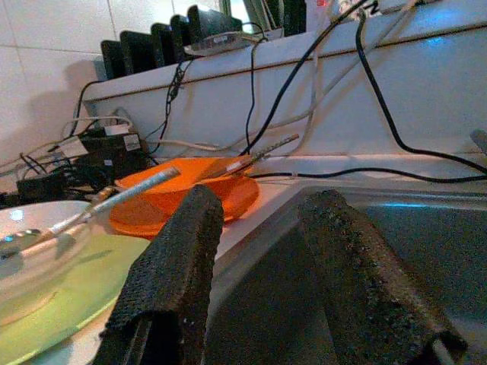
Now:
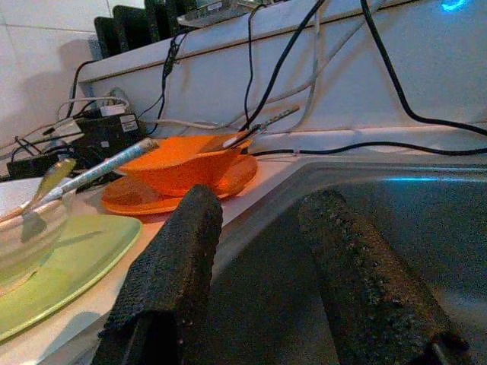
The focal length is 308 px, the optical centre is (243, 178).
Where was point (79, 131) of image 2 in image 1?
[83, 149]
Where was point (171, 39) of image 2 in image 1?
[177, 66]
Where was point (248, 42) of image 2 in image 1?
[250, 71]
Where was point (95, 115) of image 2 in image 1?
[99, 134]
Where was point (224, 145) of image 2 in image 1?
[227, 170]
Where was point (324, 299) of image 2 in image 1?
on the gripper
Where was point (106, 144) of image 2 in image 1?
[110, 163]
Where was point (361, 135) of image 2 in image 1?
[356, 161]
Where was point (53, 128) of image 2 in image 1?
[58, 146]
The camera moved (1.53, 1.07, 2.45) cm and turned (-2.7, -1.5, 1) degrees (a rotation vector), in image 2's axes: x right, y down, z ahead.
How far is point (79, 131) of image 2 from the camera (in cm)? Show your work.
Match in image 1: (83, 149)
Lens distortion: small
Corrected for the turn = (83, 149) rotated by (2.7, 1.5, -1) degrees = (92, 137)
Parallax in x = 92 − 79 = 13 px
Pixels from centre = 92 − 243 = -151 px
Depth = (focal length × move right − pixels from centre × move ahead) / parallax = (308 × 1.53 − (-151) × 2.45) / 13 = (471.24 − (-369.95)) / 13 = 841.19 / 13 = 64.7 cm
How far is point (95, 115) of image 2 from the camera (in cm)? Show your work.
Match in image 1: (99, 134)
Lens distortion: small
Corrected for the turn = (99, 134) rotated by (2.7, 1.5, -1) degrees = (107, 122)
Parallax in x = 107 − 95 = 12 px
Pixels from centre = 107 − 243 = -136 px
Depth = (focal length × move right − pixels from centre × move ahead) / parallax = (308 × 1.53 − (-136) × 2.45) / 12 = (471.24 − (-333.2)) / 12 = 804.44 / 12 = 67.0 cm
